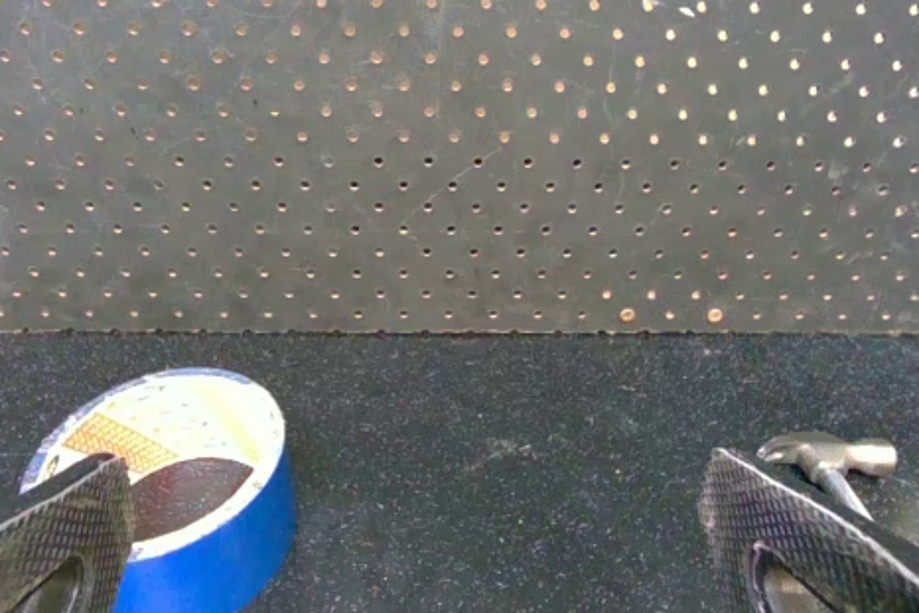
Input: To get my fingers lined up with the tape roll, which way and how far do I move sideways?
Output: 10.2 centimetres to the left
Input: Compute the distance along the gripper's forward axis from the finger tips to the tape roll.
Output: roughly 14.0 centimetres
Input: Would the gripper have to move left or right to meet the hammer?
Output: right
